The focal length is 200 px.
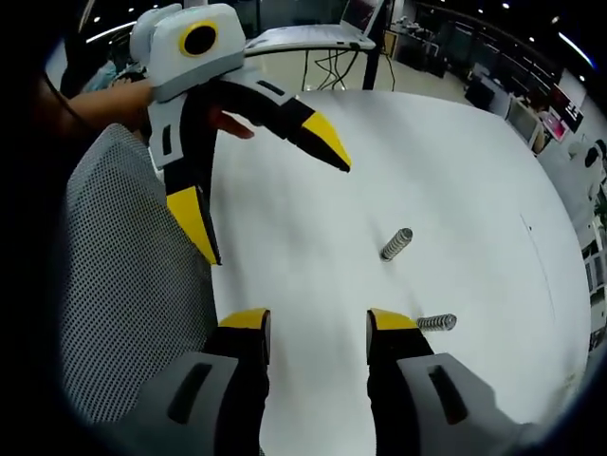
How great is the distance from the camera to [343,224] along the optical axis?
23.4cm

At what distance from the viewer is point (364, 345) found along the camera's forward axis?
16.8cm

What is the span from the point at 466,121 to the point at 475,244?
0.469 metres

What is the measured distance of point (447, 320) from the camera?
0.127m

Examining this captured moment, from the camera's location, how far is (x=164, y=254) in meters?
0.178

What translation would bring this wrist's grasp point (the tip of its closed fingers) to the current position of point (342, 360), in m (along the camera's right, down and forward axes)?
(0.027, 0.066, 0.036)

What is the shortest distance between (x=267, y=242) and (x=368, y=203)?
5.25 inches

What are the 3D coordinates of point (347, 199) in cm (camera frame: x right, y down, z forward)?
(4.7, -3.4, 25.2)

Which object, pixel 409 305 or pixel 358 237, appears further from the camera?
pixel 358 237

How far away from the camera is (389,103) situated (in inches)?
15.85

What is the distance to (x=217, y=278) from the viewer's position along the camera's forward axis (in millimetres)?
199

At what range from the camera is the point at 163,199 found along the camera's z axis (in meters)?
0.193

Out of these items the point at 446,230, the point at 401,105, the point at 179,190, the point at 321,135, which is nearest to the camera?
the point at 179,190

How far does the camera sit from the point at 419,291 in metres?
0.194

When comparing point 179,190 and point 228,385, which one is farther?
point 179,190

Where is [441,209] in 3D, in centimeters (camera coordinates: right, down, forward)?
(19.1, -2.5, 25.0)

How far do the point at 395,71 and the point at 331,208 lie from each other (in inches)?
167.53

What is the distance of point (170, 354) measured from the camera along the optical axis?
13.4cm

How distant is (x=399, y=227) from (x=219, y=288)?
0.729 feet

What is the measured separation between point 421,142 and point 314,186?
0.819ft

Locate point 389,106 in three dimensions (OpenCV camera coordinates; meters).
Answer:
(0.186, -0.284, 0.392)

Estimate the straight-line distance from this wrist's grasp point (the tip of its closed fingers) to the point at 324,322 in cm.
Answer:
6.4

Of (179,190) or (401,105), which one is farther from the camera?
(401,105)

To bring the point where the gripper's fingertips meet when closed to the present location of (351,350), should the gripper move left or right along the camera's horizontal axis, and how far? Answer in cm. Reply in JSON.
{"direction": "right", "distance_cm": 3.5}

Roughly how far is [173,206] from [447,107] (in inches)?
28.11

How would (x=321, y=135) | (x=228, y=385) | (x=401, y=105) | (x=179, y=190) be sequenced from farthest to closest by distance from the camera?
(x=401, y=105)
(x=321, y=135)
(x=179, y=190)
(x=228, y=385)

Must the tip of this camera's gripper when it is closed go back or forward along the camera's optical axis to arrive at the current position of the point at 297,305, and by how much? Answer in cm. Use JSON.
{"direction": "forward", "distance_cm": 6.3}
